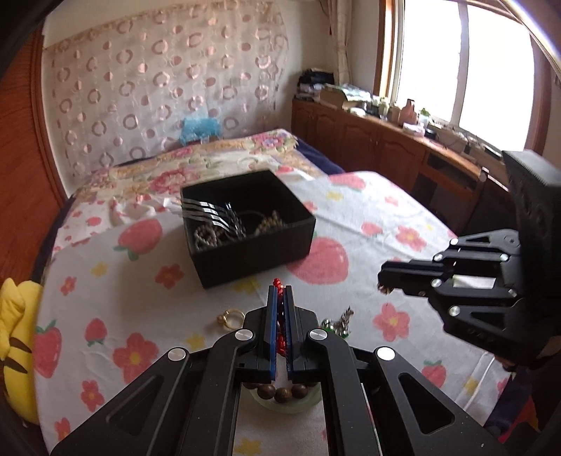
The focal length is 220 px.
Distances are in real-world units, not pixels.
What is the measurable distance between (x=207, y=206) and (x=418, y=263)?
8.83 inches

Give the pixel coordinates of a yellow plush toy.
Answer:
(14,344)

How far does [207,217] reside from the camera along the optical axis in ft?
0.74

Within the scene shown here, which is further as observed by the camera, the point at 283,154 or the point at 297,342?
the point at 283,154

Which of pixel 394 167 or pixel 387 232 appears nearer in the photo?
pixel 387 232

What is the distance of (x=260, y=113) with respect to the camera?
6.110 ft

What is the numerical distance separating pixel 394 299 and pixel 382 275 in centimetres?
8.6

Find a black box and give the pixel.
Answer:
[245,225]

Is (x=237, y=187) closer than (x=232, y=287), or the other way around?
(x=232, y=287)

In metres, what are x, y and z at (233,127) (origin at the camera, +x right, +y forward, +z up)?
(-0.449, 1.858, 1.072)

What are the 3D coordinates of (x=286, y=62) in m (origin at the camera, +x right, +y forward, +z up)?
(0.067, 1.602, 1.735)

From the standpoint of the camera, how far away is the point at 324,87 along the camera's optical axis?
150.0 cm

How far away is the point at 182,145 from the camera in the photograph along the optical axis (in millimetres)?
1652

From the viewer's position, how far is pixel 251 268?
222mm

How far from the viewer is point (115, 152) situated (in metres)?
1.41

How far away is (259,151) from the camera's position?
122.4 cm

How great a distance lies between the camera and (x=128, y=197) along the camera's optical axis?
821 millimetres

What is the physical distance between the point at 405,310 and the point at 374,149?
143.0 centimetres

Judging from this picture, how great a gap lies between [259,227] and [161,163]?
114.1 cm
